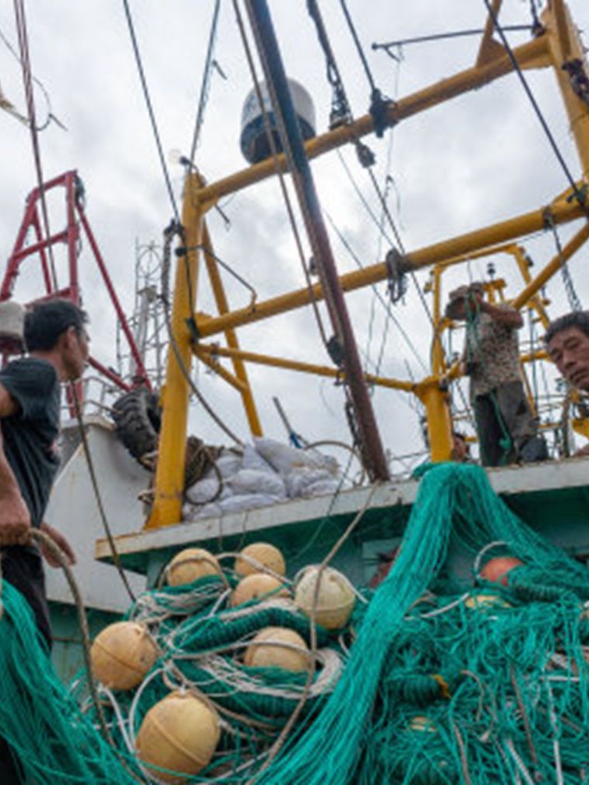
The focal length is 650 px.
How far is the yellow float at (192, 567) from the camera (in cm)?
396.9
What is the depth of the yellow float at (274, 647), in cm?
302.5
